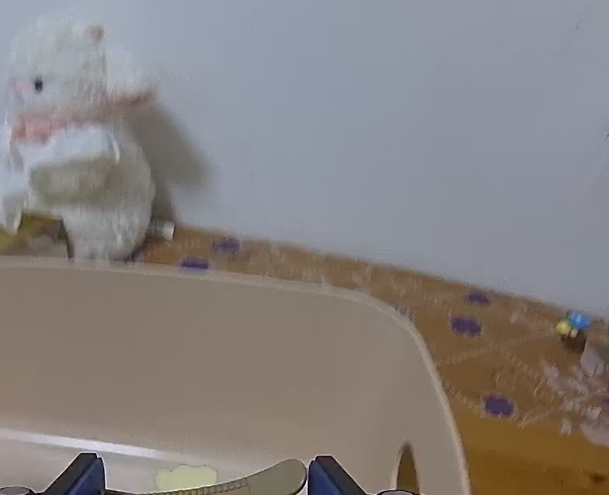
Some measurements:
The distance between the lens and the spot at pixel <141, 383> is twelve inches.
Between the spot at pixel <274, 379> and the spot at pixel <488, 412>, the object deeper in the scene is the spot at pixel <488, 412>.
The spot at pixel <438, 198> lies at a distance from the spot at pixel <311, 440> of about twelve inches.
Seen from the camera, the spot at pixel <22, 298> lies at a depth of eleven inches.
Measured point to point, the spot at pixel <141, 383> and the spot at pixel <488, 412> are ten inches apart.
